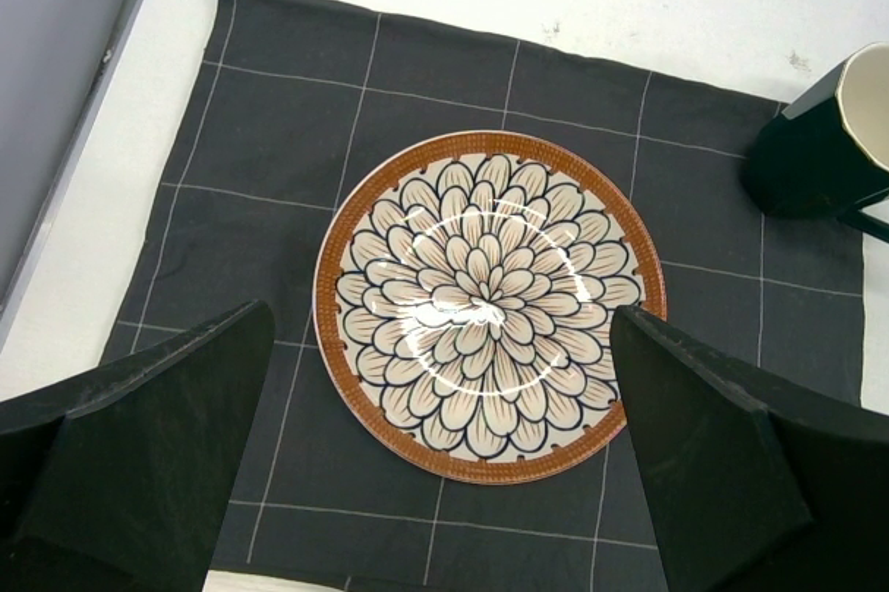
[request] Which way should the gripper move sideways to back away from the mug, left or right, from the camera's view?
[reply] left
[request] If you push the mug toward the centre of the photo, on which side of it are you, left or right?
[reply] right
